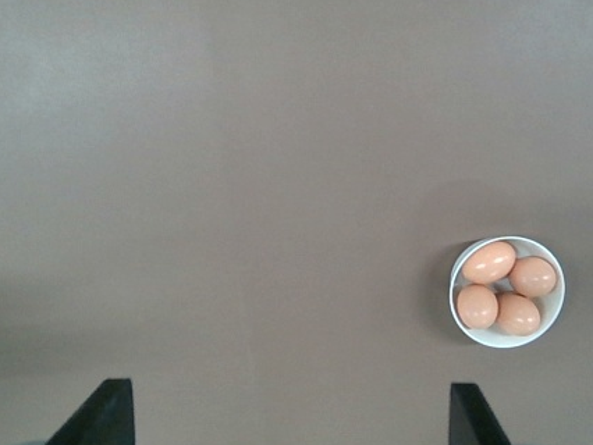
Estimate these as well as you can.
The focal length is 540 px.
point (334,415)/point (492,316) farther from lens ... point (334,415)
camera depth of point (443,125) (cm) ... 54.9
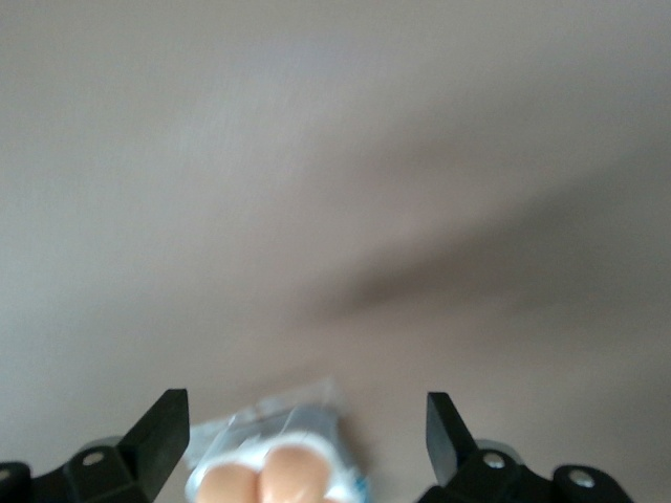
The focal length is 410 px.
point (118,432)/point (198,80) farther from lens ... point (118,432)
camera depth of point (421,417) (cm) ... 26.5
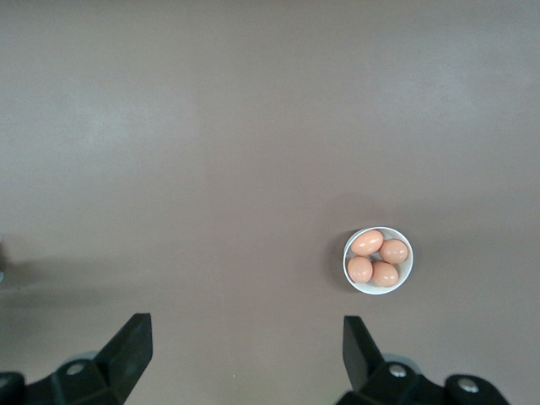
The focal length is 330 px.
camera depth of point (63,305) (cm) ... 59.3
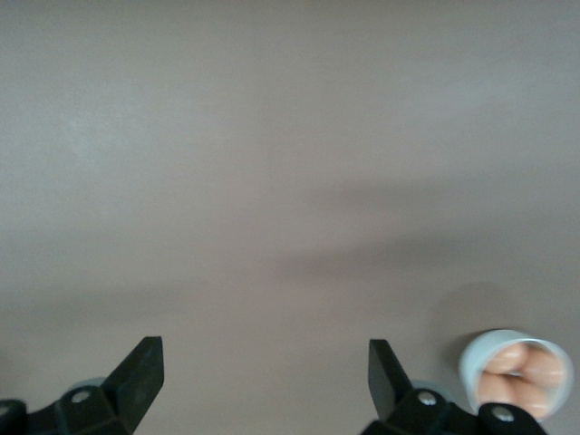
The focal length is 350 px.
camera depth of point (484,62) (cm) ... 38.5
